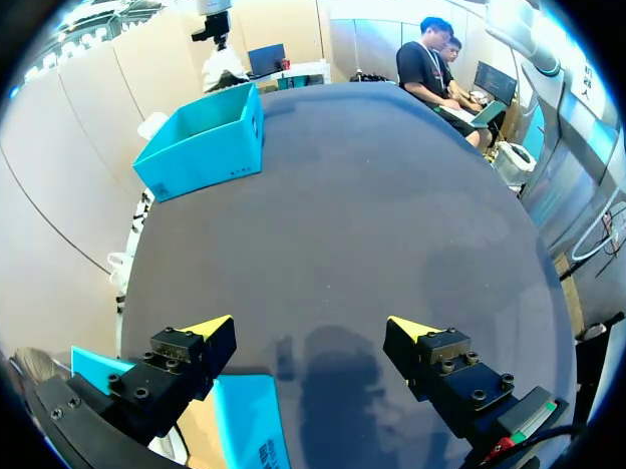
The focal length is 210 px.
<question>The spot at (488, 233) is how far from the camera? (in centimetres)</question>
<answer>31.6 cm</answer>
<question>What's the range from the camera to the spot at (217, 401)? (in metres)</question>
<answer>0.202 m</answer>
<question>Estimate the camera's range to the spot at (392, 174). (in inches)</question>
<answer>16.6 in</answer>
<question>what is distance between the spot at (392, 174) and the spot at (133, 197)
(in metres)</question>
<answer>2.218 m</answer>
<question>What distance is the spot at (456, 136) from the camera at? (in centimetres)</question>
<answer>51.6 cm</answer>
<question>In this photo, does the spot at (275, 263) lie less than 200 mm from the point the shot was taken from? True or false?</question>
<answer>false</answer>
